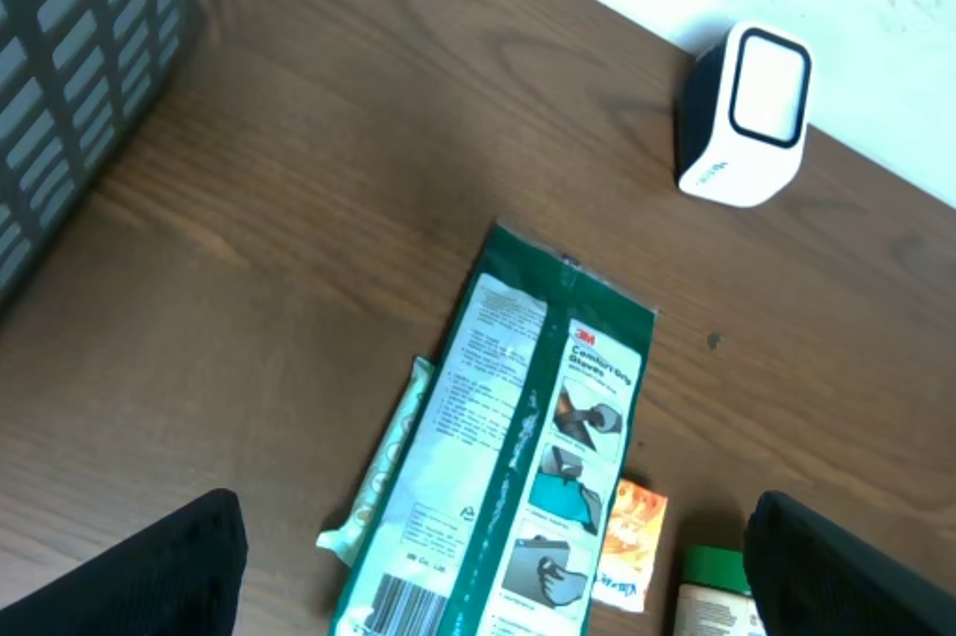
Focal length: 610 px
alignment move for the package at x=476, y=563 in mm?
Answer: 7 mm to the left / 197 mm down
left or right of the gripper, the packet at x=638, y=513?
Answer: Right
The green lid sits on which side of the fingers, left or right?
Answer: Right
In the wrist camera, up or down from the end effector centerline, how far is the green lid in mm?
Answer: 241 mm down
What forward advance puts the fingertips level with the green lid in mm?
Answer: 199 mm
